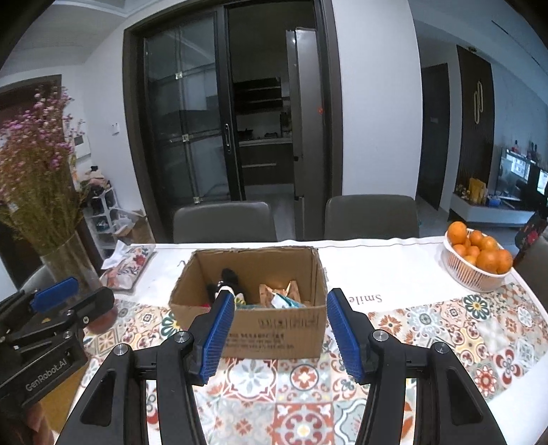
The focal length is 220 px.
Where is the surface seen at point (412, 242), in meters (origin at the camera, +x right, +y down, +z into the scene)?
(0.459, 0.059, 0.620)

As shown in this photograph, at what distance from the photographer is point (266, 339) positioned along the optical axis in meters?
0.297

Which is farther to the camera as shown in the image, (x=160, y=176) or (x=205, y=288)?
(x=160, y=176)

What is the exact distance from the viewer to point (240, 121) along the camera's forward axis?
3.353m

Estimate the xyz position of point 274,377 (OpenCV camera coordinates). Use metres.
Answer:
(-0.001, 0.260, 0.302)

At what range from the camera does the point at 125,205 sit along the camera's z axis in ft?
5.257

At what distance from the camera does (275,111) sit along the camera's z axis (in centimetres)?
323.6

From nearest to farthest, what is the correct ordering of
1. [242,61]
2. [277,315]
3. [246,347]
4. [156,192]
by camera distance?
1. [277,315]
2. [246,347]
3. [156,192]
4. [242,61]

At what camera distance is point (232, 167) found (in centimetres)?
150.3

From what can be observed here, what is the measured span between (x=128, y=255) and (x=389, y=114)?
155.5 cm

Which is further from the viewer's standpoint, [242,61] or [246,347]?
[242,61]

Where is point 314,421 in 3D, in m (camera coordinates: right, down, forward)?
(0.060, 0.295, 0.220)

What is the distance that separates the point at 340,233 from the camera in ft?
2.296

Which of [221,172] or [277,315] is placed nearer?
[277,315]

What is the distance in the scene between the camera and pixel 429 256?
0.544 meters

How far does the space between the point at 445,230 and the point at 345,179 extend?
64.78 inches

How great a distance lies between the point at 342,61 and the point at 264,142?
7.123 ft

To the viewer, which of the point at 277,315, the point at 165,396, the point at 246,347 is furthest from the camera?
the point at 246,347

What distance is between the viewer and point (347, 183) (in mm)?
1398

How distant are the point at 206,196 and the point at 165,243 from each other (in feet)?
2.035

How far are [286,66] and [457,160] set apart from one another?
270.9 centimetres

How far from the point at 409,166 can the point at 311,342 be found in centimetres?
145.2

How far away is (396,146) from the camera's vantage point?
1237mm
